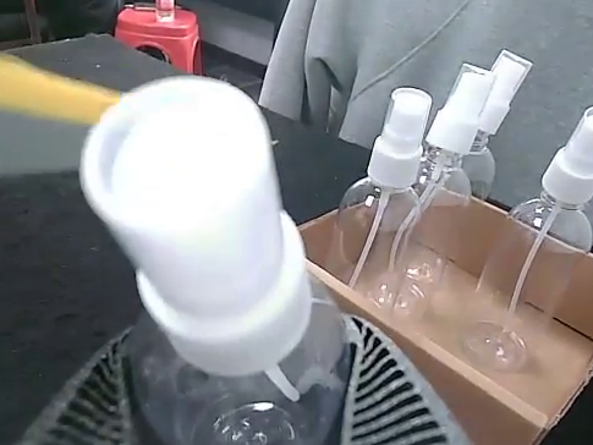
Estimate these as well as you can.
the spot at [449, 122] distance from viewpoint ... 11.2 in
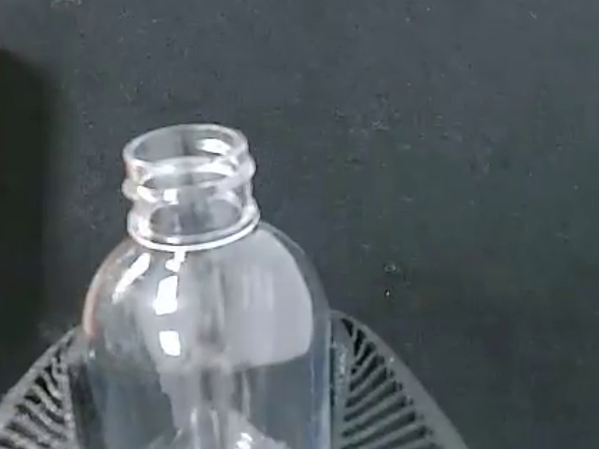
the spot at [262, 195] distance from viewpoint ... 10.5 in
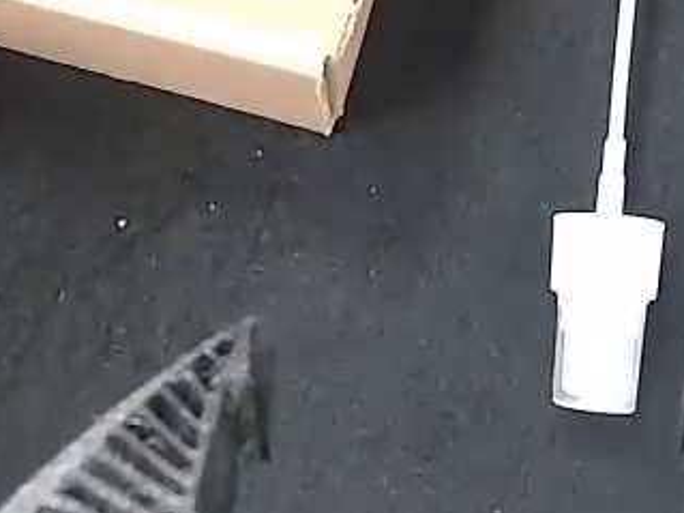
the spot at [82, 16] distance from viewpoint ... 7.0 in
